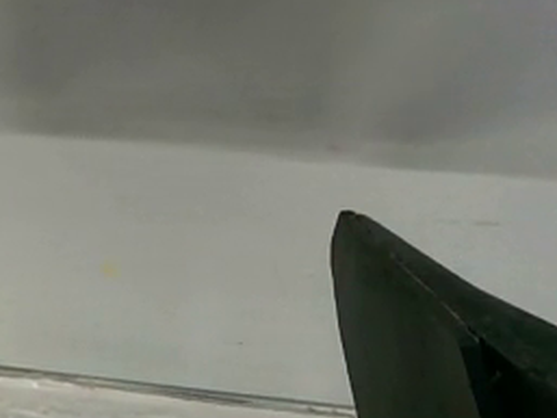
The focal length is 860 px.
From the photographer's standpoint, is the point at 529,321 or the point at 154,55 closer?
the point at 529,321

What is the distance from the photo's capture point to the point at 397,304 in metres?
0.115

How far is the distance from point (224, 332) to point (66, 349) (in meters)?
0.068

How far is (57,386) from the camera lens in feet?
1.146

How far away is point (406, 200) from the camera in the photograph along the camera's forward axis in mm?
182

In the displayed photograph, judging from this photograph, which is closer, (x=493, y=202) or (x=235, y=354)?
(x=493, y=202)

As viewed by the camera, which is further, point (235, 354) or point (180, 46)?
point (235, 354)

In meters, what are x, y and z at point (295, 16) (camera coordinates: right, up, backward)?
(0.003, 0.029, -0.128)

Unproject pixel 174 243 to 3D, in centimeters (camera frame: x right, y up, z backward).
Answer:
(-2.6, -0.8, -21.1)

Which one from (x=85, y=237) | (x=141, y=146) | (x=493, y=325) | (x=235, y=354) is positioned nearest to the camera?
(x=493, y=325)

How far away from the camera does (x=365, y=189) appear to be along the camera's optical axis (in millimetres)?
179

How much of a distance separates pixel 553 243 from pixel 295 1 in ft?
0.323

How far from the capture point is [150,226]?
0.662ft

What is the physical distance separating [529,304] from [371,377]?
11.4 cm

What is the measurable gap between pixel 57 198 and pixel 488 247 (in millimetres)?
97

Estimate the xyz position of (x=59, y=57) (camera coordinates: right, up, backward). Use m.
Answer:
(-0.037, 0.026, -0.140)

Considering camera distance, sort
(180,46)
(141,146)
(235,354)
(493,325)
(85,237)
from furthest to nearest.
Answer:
(235,354)
(85,237)
(141,146)
(180,46)
(493,325)

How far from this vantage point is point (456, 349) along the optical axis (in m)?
0.094

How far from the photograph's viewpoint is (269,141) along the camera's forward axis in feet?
0.535

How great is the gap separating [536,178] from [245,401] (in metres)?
0.209

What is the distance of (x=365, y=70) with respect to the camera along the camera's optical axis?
0.140 m

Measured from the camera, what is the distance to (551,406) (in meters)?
0.074
